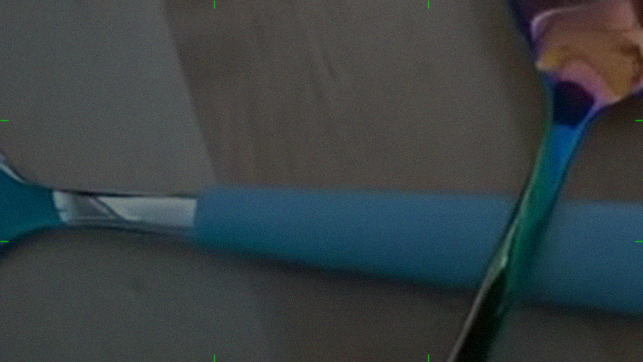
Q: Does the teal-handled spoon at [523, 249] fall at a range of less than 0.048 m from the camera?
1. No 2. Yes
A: 1
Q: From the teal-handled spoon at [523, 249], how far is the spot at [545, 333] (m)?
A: 0.013 m
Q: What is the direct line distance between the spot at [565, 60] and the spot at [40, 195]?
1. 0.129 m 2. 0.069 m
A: 2
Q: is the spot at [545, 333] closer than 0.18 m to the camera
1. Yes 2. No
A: 1
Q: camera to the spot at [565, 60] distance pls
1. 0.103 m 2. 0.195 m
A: 1
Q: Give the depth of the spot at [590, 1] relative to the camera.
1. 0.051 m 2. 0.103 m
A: 2
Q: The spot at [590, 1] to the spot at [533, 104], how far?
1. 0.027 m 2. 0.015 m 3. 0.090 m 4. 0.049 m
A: 2
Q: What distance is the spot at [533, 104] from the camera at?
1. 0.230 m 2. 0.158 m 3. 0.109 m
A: 3
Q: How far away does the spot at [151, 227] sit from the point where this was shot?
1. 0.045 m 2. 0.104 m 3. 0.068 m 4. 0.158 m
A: 2
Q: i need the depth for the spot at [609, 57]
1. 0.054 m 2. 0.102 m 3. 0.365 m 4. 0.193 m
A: 2
